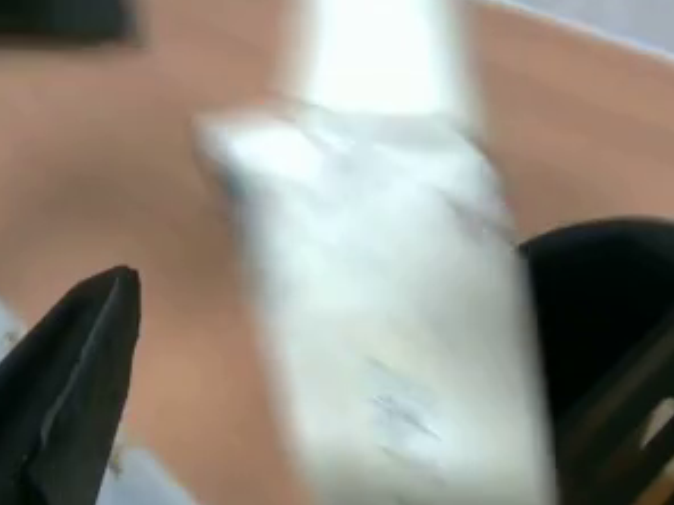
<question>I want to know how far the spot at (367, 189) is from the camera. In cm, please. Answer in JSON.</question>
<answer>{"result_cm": 13.1}</answer>
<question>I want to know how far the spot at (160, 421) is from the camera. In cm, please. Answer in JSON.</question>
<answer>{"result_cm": 51.2}</answer>
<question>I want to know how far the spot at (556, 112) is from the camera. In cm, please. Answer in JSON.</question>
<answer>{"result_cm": 73.5}</answer>
